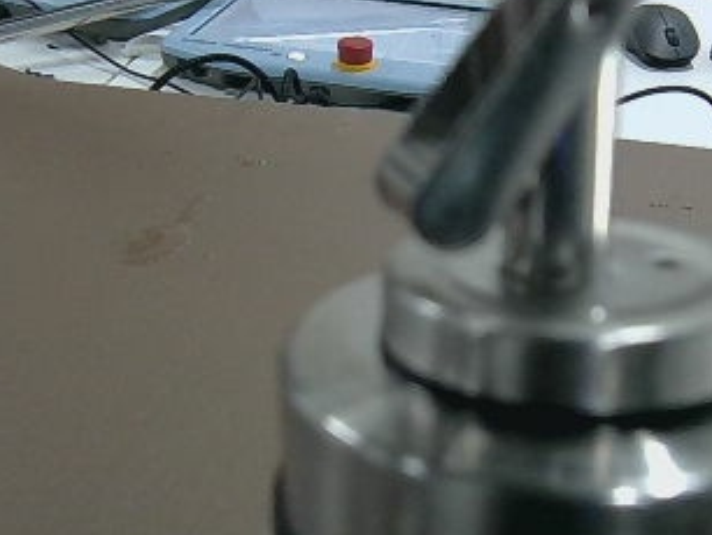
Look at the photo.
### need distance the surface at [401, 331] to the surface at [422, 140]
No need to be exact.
Approximately 4 cm.

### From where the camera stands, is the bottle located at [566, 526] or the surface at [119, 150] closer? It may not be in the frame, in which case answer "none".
The bottle located at [566, 526] is the nearer one.

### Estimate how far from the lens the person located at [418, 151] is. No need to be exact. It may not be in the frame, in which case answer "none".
none

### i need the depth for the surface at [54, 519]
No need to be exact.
33 cm or so.

